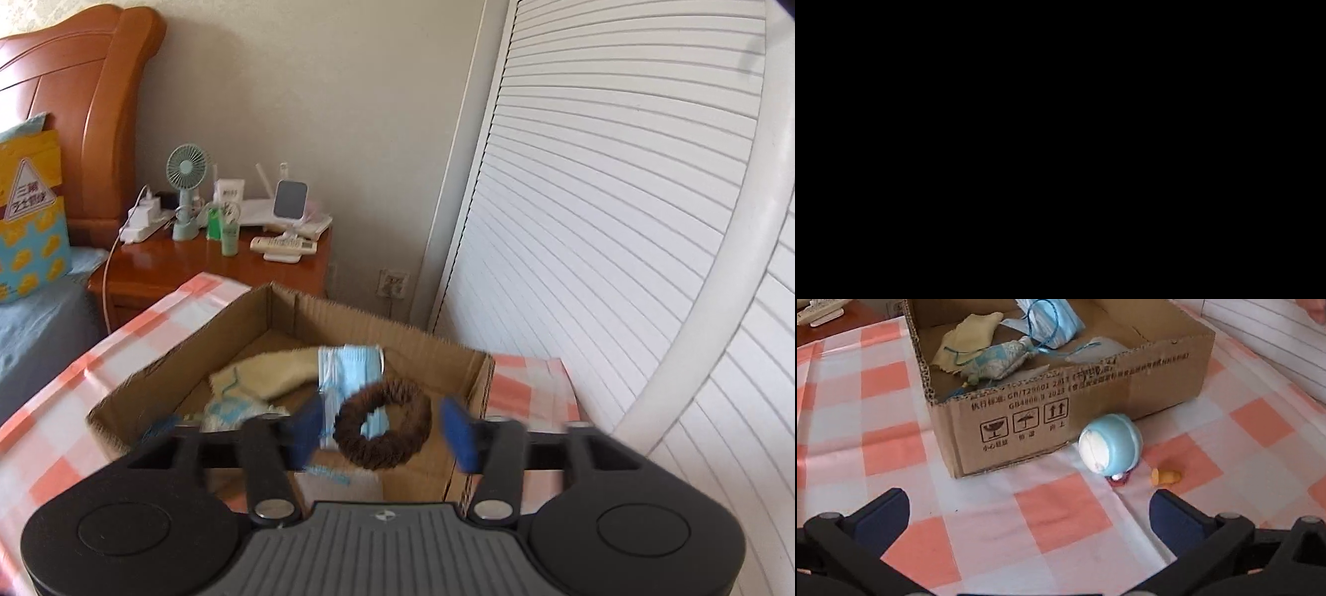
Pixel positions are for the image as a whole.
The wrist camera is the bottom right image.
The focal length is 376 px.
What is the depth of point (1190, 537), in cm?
10.0
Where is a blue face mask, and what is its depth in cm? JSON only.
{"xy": [1046, 310], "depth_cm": 39.8}
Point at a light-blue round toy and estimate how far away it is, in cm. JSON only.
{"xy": [1109, 443], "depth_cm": 26.1}
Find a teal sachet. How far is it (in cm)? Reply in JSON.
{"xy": [998, 363], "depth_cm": 32.7}
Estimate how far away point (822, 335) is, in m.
0.611
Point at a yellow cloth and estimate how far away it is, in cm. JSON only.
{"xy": [968, 335], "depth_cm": 39.5}
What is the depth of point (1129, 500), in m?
0.268
